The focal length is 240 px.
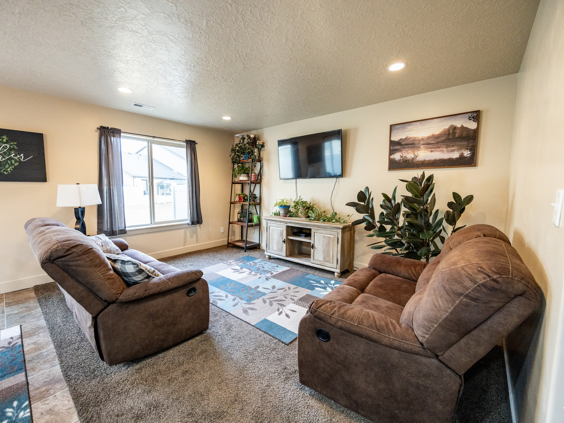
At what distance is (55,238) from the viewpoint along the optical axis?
1410 mm

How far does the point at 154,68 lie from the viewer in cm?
236

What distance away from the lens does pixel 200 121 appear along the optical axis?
14.2 ft

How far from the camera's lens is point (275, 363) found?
1.79 m

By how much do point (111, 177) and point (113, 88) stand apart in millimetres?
1339

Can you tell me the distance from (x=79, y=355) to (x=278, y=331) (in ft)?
5.13

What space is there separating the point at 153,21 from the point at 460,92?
10.5ft

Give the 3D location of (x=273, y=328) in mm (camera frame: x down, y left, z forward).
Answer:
(1065, 92, 2211)

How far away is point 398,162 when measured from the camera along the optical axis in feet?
11.0

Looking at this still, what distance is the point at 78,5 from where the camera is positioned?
150 cm

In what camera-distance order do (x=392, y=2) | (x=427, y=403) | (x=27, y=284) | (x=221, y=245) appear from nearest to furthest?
1. (x=427, y=403)
2. (x=392, y=2)
3. (x=27, y=284)
4. (x=221, y=245)

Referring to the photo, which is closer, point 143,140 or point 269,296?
point 269,296

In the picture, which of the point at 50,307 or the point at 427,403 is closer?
the point at 427,403

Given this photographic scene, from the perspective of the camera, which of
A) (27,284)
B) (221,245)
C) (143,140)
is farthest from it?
(221,245)

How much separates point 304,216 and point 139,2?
334 cm

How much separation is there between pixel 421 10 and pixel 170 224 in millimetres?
4367

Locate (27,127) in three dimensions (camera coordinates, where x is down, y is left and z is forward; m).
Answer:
(-1.05, 3.17, 2.85)

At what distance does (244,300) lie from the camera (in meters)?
2.74

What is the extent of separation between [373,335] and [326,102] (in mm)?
3069

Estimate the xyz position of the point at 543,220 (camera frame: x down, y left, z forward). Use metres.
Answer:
(0.04, -1.21, 1.21)

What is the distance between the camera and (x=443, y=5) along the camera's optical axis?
5.36ft

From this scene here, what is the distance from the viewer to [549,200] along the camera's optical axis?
3.69 feet

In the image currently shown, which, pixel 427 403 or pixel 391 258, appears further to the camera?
pixel 391 258
